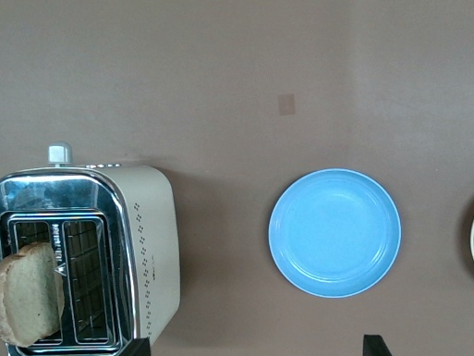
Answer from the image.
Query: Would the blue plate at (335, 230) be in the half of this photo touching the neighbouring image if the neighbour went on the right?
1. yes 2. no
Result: 1. yes
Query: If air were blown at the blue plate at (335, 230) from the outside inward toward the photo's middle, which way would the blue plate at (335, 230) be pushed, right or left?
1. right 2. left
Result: 2. left
